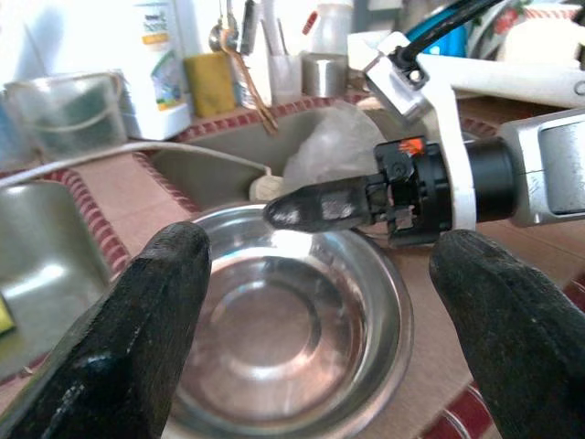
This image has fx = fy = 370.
depth from camera for the spot at pixel (218,38)
A. 117.1 cm
B. 57.7 cm

B. 57.7 cm

Which one is more distant from the lens: the spot at pixel (261,104) or the spot at pixel (87,271)?
A. the spot at pixel (261,104)
B. the spot at pixel (87,271)

A. the spot at pixel (261,104)

Where along the depth axis is the spot at pixel (162,252), counting from the camera?
A. 8.1 cm
B. 17.3 cm
C. 36.8 cm

A. 8.1 cm

Guess how far the spot at pixel (37,66) is from the lens.
A. 46.8 cm
B. 86.7 cm

A. 46.8 cm

Depth of the spot at pixel (530,50) from the viewer?
A. 46.4 cm
B. 85.8 cm

A. 46.4 cm

